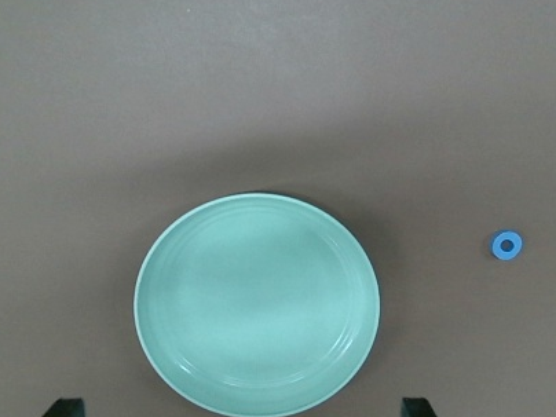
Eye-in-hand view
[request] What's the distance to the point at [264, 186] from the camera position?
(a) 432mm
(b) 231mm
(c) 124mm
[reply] (a)
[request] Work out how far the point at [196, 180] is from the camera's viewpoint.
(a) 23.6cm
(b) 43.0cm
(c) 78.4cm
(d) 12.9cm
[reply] (b)
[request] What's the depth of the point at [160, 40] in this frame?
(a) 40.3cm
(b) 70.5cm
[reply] (a)
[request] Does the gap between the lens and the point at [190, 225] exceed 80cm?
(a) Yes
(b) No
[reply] (b)
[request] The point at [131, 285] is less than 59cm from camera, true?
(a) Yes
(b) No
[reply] (a)
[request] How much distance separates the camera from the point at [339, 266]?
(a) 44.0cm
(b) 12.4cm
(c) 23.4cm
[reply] (a)
